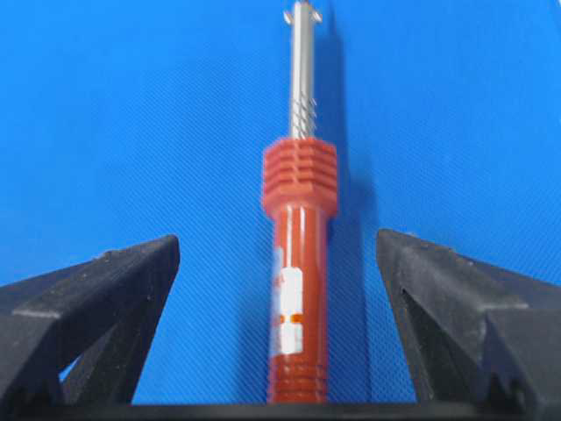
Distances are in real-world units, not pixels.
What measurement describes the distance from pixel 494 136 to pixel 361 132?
43 mm

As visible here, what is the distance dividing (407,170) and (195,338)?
85mm

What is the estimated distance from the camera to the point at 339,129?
19.9cm

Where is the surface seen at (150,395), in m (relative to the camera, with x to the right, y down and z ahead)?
(-0.037, 0.052, 0.168)

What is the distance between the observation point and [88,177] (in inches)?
8.53

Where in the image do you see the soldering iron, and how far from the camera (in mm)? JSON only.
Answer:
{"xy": [299, 289], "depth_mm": 140}

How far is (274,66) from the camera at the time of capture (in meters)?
0.223

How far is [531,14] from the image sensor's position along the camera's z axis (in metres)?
0.207

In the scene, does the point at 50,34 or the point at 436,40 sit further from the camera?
the point at 50,34

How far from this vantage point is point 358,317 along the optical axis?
163mm

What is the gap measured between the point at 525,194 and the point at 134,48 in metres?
0.170

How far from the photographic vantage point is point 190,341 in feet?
0.563

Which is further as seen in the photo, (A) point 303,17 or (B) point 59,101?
(B) point 59,101

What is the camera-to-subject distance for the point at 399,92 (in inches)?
7.94

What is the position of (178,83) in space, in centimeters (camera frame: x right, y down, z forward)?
(-4.0, -5.4, 22.9)

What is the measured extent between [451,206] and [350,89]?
0.061m

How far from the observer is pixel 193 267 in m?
0.184

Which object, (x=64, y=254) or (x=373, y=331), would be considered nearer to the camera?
(x=373, y=331)
